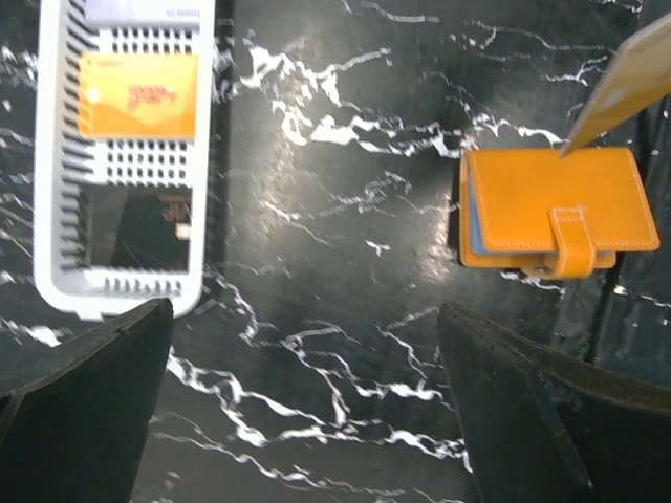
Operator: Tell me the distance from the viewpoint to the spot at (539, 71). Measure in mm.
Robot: ~316 mm
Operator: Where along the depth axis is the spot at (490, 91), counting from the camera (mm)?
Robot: ~316 mm
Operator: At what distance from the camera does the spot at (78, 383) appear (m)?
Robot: ~0.086 m
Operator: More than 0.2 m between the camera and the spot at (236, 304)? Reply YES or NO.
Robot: YES
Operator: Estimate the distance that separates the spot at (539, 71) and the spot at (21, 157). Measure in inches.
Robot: ~14.5 in
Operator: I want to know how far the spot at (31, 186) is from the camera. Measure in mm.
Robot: ~311 mm
